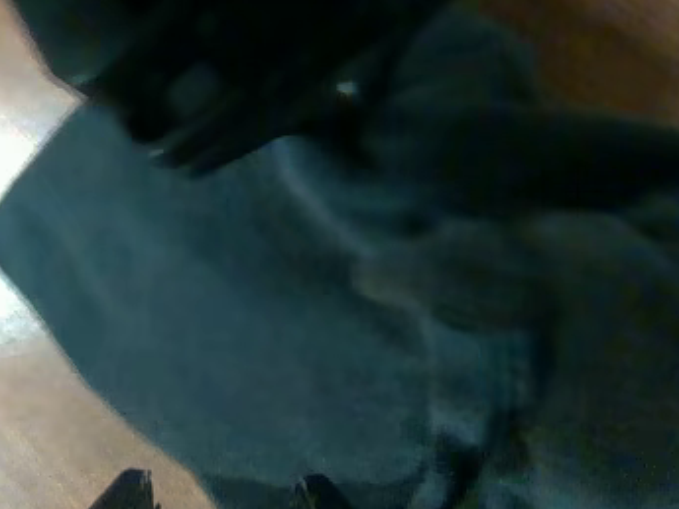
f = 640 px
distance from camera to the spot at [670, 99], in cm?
19.7 centimetres, roughly.
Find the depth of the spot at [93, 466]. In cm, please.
Roughly 25.2 centimetres from the viewpoint.
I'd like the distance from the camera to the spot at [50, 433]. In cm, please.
I'd say 25.9 centimetres.
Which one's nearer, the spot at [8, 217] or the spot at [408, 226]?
Closer: the spot at [408, 226]
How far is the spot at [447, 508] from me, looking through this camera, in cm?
The camera is 19.5 centimetres from the spot at [447, 508].
